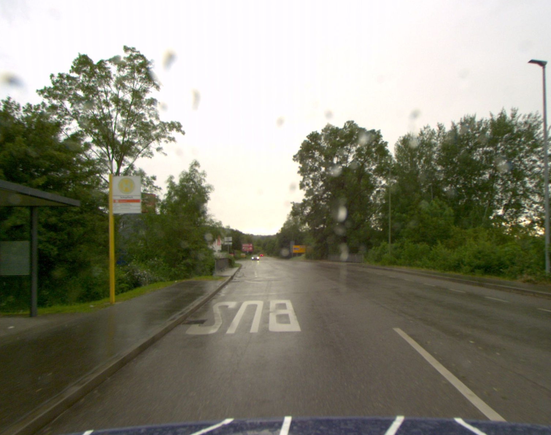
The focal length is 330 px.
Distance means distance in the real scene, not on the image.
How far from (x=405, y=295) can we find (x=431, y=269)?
34.8 ft

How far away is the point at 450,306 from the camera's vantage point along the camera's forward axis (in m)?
9.08

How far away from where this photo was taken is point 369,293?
11882 mm

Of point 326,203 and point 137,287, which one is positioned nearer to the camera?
point 137,287

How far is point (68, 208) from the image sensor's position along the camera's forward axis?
272 inches

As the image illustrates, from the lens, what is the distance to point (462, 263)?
60.2 ft

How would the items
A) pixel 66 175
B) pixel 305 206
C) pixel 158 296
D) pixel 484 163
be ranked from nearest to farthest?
pixel 158 296
pixel 66 175
pixel 484 163
pixel 305 206

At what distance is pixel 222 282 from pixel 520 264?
13305 millimetres

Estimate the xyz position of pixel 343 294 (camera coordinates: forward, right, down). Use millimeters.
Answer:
(11841, 2529, 2840)

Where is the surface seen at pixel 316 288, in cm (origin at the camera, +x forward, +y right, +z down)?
(1385, 177, 305)

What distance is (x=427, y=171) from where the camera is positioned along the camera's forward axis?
138ft

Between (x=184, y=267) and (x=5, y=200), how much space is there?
12.6 m

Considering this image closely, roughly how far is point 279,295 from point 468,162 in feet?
95.8

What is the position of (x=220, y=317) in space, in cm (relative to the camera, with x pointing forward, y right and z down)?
(815, -135, 252)

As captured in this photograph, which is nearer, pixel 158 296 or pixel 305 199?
pixel 158 296

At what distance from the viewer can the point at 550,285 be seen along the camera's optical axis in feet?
35.7

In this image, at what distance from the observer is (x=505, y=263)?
14.5 meters

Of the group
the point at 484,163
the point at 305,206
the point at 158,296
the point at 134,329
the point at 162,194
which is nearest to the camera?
the point at 134,329

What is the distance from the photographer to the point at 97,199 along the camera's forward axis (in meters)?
12.1

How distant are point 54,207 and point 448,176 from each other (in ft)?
123

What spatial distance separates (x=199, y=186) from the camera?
2111 cm

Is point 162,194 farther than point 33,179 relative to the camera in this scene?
Yes

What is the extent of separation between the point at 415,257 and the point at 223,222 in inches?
559
